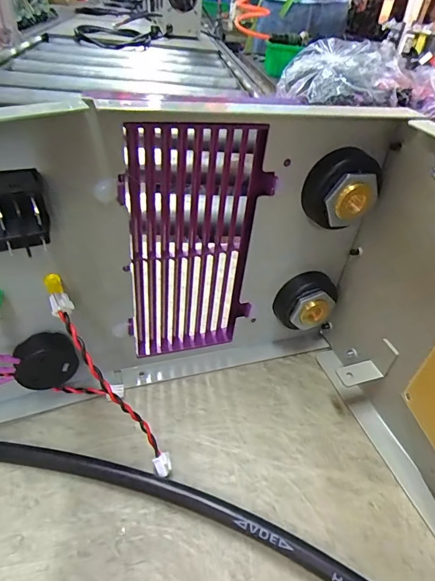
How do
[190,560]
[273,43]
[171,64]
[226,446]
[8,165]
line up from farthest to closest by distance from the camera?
[171,64] → [273,43] → [226,446] → [190,560] → [8,165]

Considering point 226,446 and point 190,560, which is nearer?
point 190,560

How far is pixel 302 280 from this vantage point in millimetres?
221

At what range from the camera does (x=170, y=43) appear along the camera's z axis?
1.325 m

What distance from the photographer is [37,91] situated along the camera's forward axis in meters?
0.733

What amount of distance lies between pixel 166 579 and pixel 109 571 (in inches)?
0.91

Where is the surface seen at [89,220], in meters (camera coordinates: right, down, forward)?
(-0.054, -0.030, 0.159)

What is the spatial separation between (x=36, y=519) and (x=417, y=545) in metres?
0.169

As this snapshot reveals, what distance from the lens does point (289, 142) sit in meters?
0.166

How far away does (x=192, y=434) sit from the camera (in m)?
0.199

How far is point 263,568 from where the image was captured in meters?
0.157

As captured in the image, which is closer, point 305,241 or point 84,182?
point 84,182

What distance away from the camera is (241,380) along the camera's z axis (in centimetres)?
23.0

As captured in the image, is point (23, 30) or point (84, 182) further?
point (23, 30)

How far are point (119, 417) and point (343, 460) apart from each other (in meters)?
0.121

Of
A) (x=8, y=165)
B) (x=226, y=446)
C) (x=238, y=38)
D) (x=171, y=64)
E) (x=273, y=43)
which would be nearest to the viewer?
(x=8, y=165)

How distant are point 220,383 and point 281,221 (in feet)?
0.335

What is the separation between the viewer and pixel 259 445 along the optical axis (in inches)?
7.82

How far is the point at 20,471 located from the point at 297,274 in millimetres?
174

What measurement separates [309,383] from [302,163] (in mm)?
131

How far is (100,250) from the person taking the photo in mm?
170

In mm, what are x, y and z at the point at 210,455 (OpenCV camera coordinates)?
(-3, 84, 191)

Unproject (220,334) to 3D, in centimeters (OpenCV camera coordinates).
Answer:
(0.2, 2.8, 24.0)
